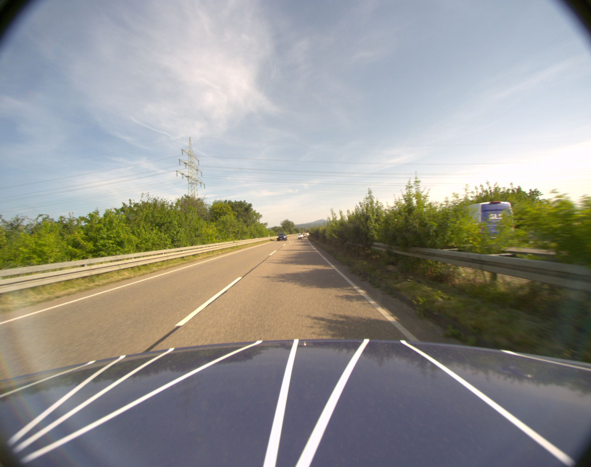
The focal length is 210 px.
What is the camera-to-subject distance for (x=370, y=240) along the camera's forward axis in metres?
9.18

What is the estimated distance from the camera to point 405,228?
225 inches

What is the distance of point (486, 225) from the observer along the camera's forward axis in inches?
174

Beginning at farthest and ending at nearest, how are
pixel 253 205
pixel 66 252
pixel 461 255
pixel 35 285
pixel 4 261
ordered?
pixel 253 205 > pixel 66 252 > pixel 4 261 > pixel 35 285 > pixel 461 255

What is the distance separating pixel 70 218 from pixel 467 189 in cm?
4216

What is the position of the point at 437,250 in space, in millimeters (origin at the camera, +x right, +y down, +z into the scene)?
(3460, 351, 5082)

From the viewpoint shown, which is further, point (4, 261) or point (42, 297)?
point (4, 261)

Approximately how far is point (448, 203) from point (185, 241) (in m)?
20.1

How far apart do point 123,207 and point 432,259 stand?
121 feet

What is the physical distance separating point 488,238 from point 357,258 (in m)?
6.93

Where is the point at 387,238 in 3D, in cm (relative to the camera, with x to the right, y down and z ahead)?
(285, 10, 651)

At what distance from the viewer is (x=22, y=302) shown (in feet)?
17.4

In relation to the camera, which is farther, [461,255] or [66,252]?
[66,252]

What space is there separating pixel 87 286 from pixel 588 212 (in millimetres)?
11631

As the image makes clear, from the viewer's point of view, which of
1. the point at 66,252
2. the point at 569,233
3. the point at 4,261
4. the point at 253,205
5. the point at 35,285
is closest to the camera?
the point at 569,233

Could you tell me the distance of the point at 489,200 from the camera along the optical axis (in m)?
18.2

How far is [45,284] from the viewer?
18.7 ft

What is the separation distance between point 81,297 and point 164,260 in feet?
15.2

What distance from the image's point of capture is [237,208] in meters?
73.2

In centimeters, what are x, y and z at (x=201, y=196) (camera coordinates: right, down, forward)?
(-2329, -962, 5062)

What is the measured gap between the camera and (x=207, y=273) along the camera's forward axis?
9.38 m

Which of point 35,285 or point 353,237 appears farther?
point 353,237

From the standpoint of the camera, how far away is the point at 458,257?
201 inches
